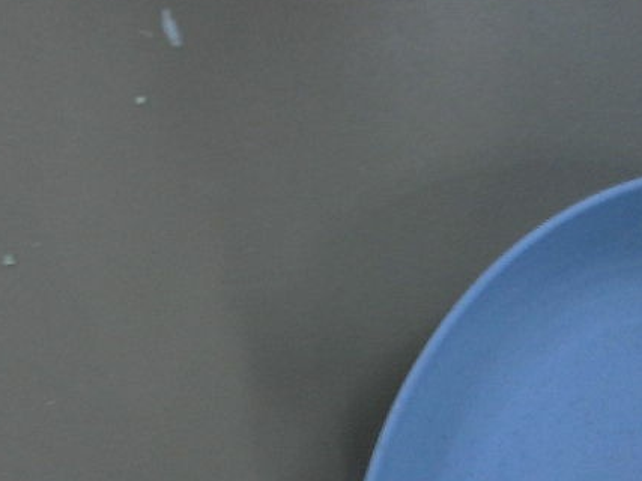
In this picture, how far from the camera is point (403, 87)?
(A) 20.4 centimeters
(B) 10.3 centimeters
A
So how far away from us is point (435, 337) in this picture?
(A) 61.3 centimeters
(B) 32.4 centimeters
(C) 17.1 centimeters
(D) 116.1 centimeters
C
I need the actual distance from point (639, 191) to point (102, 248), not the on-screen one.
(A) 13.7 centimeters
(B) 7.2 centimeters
A
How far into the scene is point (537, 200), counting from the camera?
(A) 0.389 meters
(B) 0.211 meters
B
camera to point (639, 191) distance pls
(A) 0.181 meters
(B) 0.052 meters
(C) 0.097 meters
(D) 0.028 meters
A
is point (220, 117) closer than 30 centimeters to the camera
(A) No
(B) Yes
B
